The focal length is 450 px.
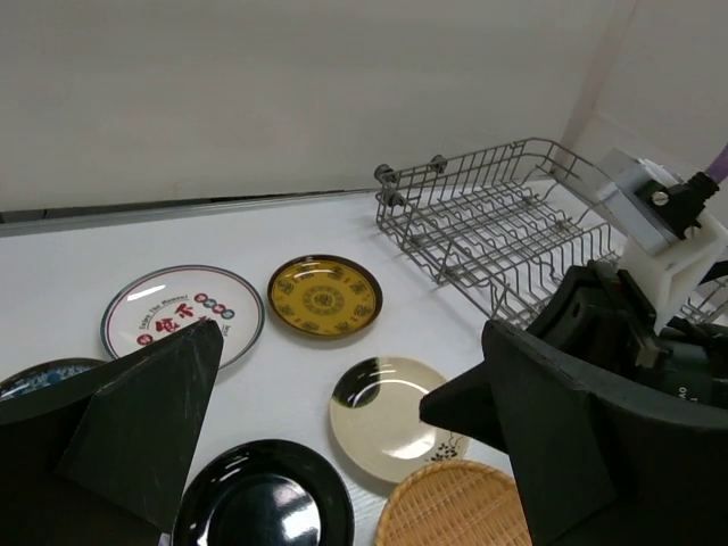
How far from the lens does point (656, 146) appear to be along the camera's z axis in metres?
0.820

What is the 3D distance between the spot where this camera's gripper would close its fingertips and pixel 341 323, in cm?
41.9

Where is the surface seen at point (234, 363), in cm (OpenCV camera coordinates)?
(-14.9, 9.5, 50.1)

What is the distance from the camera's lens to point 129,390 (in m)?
0.094

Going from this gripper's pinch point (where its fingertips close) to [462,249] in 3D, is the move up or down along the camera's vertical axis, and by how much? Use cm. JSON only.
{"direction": "up", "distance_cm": 6.0}

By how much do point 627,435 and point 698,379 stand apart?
0.506 feet

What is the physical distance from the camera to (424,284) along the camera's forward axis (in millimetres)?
650

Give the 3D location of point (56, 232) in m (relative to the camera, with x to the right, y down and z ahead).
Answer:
(-0.430, -0.064, 0.608)

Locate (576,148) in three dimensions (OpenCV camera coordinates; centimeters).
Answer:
(46.3, -29.0, 97.8)

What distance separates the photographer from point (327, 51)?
2.138 feet

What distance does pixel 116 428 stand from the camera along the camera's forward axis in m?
0.089

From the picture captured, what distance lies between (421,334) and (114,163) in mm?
497

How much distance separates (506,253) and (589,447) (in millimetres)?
685

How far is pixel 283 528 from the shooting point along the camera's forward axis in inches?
15.08

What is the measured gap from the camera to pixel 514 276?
0.694m

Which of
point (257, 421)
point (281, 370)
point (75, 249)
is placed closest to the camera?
point (257, 421)

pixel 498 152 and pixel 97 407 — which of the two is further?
pixel 498 152

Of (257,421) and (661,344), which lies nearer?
(661,344)

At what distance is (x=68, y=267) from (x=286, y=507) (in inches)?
16.36

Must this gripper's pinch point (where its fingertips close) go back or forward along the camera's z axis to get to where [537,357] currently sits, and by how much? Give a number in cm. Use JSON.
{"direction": "back", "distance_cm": 4.4}

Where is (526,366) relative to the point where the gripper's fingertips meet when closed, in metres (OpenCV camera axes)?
(0.046, 0.006, -0.036)

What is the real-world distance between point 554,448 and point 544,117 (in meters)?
0.956

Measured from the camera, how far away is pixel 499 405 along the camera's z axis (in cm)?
13.6

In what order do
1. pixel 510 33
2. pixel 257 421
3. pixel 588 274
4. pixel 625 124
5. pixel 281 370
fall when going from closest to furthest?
pixel 588 274, pixel 257 421, pixel 281 370, pixel 510 33, pixel 625 124

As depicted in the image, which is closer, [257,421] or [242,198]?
[257,421]

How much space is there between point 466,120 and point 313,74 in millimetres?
320

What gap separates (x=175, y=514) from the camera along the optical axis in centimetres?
11.7
